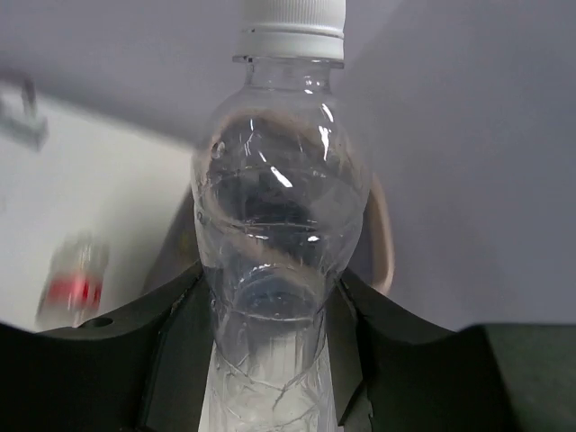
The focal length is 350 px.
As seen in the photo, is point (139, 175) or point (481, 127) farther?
point (139, 175)

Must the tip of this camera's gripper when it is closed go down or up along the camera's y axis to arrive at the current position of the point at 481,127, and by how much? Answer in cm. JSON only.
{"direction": "up", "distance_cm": 14.6}

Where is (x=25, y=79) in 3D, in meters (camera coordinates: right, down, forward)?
(-0.509, -0.275, 0.675)

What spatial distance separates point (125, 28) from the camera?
0.635 metres

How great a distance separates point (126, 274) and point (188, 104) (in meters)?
0.418

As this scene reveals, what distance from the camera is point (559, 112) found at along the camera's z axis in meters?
0.405

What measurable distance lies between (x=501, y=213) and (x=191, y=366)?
17.38 inches

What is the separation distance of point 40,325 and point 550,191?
0.632 m

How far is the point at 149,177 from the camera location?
2.223ft

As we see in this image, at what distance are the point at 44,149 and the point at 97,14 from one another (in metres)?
0.254

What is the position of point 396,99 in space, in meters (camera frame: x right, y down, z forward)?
(0.193, -0.217, 0.626)

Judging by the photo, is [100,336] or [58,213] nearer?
[100,336]

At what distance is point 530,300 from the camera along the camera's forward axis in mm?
384

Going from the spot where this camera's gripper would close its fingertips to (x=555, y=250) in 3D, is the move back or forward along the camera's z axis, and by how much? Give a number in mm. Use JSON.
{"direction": "forward", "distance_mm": 225}

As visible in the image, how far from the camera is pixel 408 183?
0.563 m

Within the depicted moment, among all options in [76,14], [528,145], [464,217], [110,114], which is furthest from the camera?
[110,114]

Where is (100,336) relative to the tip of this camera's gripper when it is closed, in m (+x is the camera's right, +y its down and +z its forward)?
(-0.027, 0.004, -0.088)

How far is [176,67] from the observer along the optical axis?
708 millimetres

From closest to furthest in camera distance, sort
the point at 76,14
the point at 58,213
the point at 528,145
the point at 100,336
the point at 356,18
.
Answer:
the point at 100,336 < the point at 528,145 < the point at 58,213 < the point at 76,14 < the point at 356,18

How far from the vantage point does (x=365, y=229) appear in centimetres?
48.0

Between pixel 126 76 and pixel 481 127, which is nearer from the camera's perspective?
pixel 481 127

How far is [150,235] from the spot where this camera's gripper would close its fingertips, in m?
0.509

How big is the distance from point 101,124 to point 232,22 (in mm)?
322

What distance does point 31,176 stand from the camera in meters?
0.547

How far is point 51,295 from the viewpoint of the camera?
0.445 metres

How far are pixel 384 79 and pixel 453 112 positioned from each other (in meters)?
0.185

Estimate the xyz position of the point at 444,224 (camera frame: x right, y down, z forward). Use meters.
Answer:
(0.219, 0.004, 0.493)
